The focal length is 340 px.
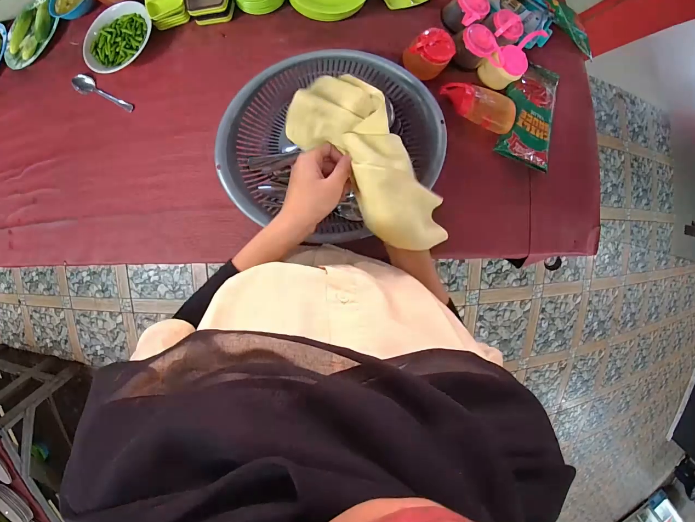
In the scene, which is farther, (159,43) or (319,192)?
(159,43)

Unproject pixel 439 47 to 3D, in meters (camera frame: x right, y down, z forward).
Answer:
(0.163, -0.331, 0.445)

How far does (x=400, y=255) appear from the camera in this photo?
38.9cm

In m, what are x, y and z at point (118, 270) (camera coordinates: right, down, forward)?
(-1.049, 0.052, 1.302)

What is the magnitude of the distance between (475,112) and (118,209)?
0.69 m

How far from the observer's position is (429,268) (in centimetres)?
38.8

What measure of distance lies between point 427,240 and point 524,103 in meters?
0.41

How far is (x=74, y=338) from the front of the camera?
4.448 feet

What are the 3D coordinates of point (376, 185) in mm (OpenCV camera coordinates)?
(33, -82, 365)

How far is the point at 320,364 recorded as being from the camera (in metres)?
0.20

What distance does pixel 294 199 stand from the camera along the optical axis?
0.35 metres

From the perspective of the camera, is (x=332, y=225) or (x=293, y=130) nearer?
(x=293, y=130)

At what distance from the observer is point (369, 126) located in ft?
1.17

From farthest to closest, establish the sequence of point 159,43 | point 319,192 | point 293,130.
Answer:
point 159,43, point 293,130, point 319,192

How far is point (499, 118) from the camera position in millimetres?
525

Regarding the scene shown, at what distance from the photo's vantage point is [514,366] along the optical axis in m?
1.63

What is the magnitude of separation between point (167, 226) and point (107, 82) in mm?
332

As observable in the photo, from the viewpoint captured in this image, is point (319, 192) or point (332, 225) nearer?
point (319, 192)

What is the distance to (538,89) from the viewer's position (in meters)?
0.54

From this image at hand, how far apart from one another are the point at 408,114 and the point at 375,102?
188 mm

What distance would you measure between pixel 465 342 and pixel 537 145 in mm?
485

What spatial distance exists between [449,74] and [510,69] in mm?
140

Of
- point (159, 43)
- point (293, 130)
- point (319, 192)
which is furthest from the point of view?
point (159, 43)
